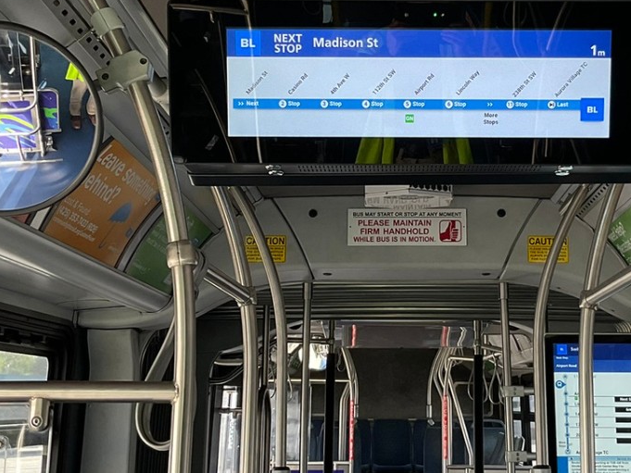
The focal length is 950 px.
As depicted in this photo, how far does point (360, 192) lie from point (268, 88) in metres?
2.98

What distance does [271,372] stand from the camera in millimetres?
7245

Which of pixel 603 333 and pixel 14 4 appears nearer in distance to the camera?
pixel 14 4

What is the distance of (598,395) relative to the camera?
608 centimetres

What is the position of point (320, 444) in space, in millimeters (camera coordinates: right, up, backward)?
(73, -2445, -11317)

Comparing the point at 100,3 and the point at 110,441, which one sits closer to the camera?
the point at 100,3

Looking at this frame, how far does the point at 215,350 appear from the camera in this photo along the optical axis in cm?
632

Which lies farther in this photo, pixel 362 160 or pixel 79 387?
pixel 362 160

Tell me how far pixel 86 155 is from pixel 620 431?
15.3 feet

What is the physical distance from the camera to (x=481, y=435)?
609 centimetres

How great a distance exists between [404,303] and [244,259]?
3286mm

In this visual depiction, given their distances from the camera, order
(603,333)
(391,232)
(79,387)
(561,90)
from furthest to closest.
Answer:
1. (603,333)
2. (391,232)
3. (561,90)
4. (79,387)

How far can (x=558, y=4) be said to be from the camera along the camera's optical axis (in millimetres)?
2069

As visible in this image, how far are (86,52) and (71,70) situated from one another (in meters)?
0.27

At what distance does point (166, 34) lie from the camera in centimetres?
239

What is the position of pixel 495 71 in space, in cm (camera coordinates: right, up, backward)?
(40, 37, -208)

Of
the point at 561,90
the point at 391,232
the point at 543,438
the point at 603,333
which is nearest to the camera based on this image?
the point at 561,90

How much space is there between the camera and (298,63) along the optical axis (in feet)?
6.97

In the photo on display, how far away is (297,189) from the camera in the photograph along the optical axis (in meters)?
4.99

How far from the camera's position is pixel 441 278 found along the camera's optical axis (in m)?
5.32

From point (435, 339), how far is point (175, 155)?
20.2 ft

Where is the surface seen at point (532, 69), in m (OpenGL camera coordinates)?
(0.48, 0.37, -2.07)

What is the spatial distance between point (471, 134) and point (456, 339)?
6.00 metres
